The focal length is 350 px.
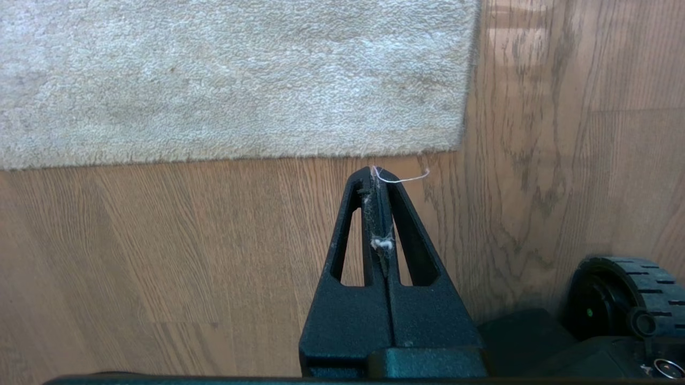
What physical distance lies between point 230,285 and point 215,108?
27.4 cm

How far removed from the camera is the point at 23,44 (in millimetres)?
399

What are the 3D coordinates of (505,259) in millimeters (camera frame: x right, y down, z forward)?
(232, 84, 501)

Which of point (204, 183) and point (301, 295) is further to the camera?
point (301, 295)

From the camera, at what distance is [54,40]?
39.5cm

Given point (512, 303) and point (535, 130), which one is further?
point (512, 303)

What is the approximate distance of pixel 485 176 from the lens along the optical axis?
17.69 inches

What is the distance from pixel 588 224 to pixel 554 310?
0.150m

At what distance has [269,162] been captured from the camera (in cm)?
45.4

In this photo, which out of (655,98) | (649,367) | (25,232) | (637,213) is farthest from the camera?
(25,232)

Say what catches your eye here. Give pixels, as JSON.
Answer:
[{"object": "loose thread", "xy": [401, 181]}]

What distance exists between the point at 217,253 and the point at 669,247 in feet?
2.094

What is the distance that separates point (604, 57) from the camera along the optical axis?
38.3 cm

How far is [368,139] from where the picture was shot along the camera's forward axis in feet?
1.356

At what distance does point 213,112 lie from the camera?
16.48 inches

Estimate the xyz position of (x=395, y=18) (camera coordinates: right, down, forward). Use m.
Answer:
(0.055, -0.193, 0.367)

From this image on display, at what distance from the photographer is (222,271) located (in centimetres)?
53.4

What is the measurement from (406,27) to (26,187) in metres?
0.552
